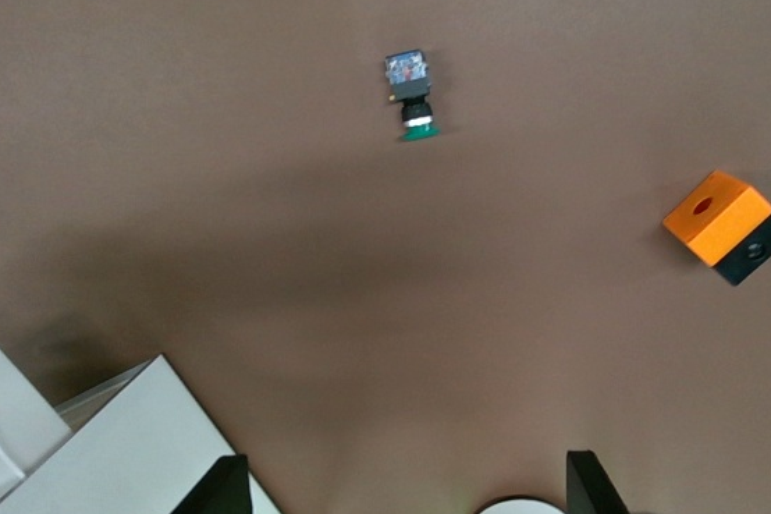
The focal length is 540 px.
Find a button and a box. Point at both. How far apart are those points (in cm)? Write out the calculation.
Button: at (411, 96), depth ≈ 49.4 cm
Box: at (727, 224), depth ≈ 47.2 cm
Difference in the image plane ≈ 30.4 cm
Depth difference = 49.4 − 47.2 = 2.2 cm
Total distance = √(difference in the image plane² + depth difference²) = √(30.4² + 2.2²) = 30.5 cm
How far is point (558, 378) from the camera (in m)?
0.62
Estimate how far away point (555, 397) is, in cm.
63.4
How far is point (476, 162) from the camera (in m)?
0.54
